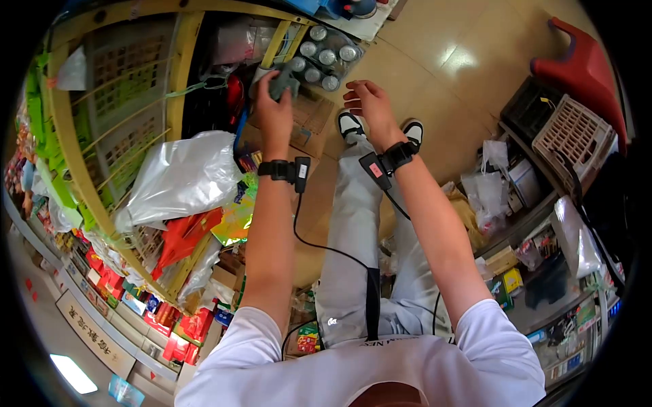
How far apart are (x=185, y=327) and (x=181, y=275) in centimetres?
208.1

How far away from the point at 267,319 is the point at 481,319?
0.290 m

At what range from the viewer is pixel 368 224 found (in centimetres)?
56.0

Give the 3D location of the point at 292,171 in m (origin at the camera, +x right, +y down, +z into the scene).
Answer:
(-0.056, -0.036, 0.381)

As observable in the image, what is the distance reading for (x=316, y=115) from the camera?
65.1 centimetres

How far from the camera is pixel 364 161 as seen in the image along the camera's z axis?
0.352 meters

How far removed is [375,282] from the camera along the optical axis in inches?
17.10

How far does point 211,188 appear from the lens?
322mm

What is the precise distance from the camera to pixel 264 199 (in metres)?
0.349

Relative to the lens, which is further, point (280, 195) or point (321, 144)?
point (321, 144)

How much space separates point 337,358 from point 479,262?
706mm

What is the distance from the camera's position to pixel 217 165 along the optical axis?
332mm

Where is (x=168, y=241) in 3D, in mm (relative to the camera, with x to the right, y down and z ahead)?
(-358, 116, 377)

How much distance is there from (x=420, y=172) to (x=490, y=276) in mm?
757

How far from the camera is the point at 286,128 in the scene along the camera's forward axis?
1.173ft

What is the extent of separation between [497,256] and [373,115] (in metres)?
0.724

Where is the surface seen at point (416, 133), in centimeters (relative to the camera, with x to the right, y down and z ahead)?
(39.8, -24.5, 79.6)

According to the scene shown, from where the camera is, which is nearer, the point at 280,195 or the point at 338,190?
the point at 280,195

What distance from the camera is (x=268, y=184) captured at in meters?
0.353

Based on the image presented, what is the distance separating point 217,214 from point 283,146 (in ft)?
1.466
